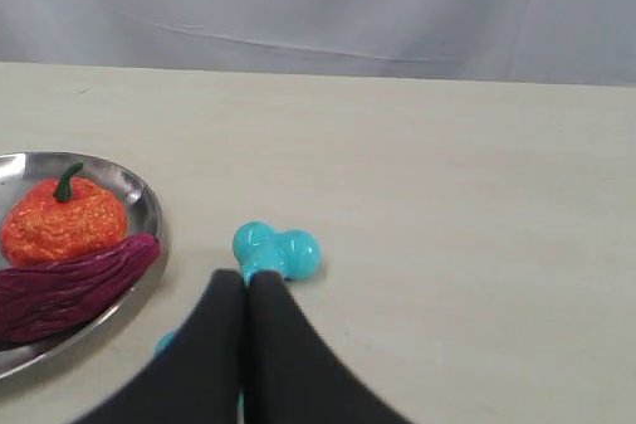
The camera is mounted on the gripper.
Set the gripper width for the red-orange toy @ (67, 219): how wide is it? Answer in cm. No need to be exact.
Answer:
8 cm
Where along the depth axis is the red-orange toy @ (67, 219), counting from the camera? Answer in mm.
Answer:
394 mm
